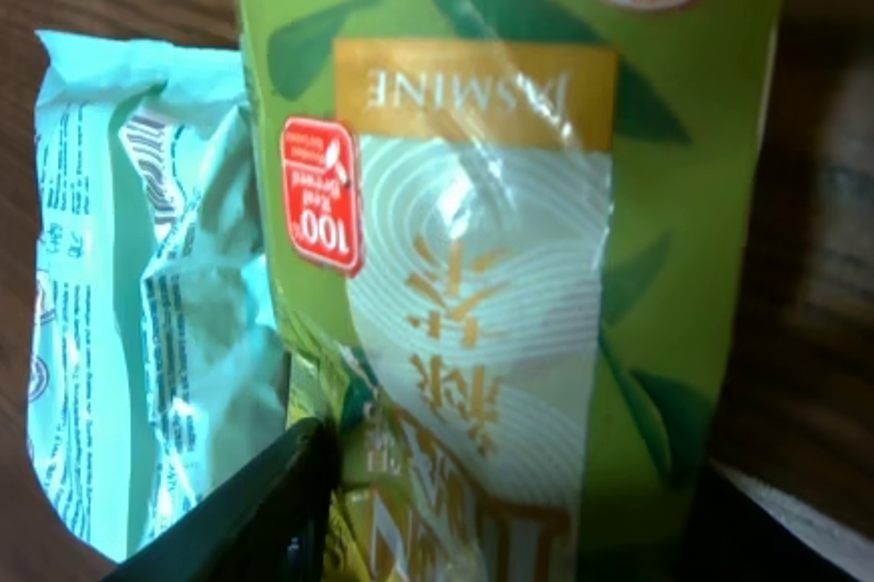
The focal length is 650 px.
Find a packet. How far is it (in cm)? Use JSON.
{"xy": [509, 13], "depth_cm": 6.1}
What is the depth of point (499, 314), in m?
0.067
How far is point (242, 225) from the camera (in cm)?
13.1
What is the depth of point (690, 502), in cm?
6.9
